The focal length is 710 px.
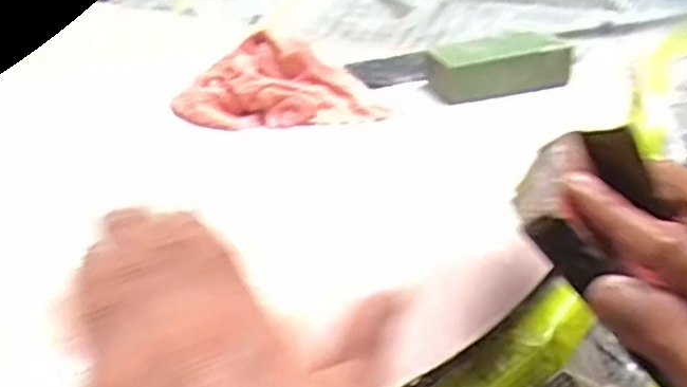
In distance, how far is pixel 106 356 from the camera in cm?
26.0

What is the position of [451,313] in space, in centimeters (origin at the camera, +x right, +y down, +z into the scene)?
(5.2, 5.8, 34.3)

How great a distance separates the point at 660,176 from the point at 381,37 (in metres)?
0.510

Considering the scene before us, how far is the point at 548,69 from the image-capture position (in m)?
0.498

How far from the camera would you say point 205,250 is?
0.296m

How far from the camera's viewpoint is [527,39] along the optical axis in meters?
0.511

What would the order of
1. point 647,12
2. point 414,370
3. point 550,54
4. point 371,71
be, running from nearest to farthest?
point 414,370 < point 550,54 < point 371,71 < point 647,12

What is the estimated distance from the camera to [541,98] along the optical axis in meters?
0.518

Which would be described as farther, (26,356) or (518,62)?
(518,62)

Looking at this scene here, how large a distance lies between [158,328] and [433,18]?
0.561m

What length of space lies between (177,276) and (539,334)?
7.99 inches

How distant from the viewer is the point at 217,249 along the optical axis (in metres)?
0.299

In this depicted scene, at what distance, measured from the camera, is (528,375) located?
0.368m

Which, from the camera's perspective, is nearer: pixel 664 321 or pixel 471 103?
pixel 664 321

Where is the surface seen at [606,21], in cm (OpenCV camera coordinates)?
(23.2, -15.2, 62.6)

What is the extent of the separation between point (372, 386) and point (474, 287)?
8.8 centimetres

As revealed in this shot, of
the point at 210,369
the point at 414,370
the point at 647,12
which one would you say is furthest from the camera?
the point at 647,12

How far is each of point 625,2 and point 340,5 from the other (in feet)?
1.105

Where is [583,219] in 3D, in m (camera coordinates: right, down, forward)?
(0.096, 0.010, 0.281)

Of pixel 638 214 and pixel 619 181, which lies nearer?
pixel 638 214

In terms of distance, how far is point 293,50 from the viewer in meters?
0.511

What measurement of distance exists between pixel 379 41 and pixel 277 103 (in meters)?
0.337

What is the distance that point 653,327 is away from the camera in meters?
0.272
